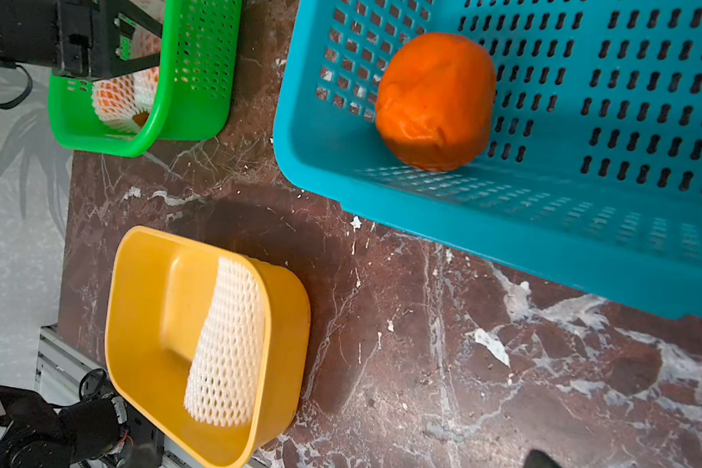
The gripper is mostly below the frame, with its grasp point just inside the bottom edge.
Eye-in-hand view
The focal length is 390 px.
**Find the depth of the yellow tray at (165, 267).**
44.8 cm

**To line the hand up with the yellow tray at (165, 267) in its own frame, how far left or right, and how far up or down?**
left 19.8 cm, then down 13.6 cm

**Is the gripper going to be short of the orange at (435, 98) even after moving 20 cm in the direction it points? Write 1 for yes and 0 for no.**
0

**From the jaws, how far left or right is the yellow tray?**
left 19.8 cm

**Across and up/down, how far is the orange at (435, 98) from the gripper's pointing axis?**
right 5.2 cm, then up 5.8 cm

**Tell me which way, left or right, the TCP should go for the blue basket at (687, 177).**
right

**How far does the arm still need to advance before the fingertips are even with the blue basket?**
13.3 cm

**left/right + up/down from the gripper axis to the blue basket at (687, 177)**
right 18.0 cm, then up 2.5 cm

